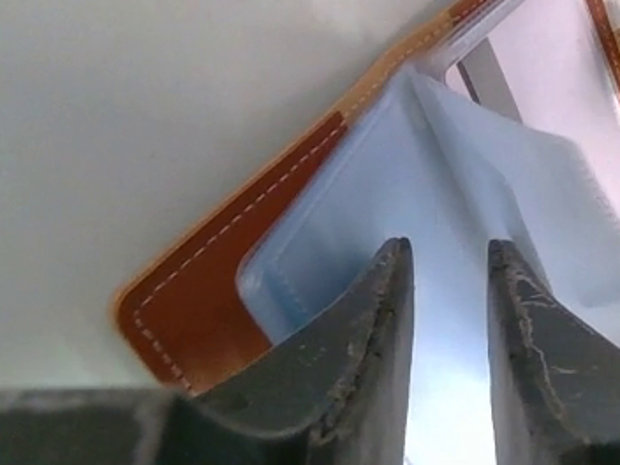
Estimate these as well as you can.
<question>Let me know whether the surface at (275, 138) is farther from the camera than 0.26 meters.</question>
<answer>No</answer>
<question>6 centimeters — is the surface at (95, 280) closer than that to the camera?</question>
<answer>No</answer>
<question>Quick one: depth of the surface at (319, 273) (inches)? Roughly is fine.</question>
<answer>6 inches</answer>
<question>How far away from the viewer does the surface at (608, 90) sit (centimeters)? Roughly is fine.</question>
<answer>22 centimeters</answer>
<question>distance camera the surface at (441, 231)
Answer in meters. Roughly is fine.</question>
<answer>0.17 meters</answer>
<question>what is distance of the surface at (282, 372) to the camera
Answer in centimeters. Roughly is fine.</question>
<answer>9 centimeters</answer>
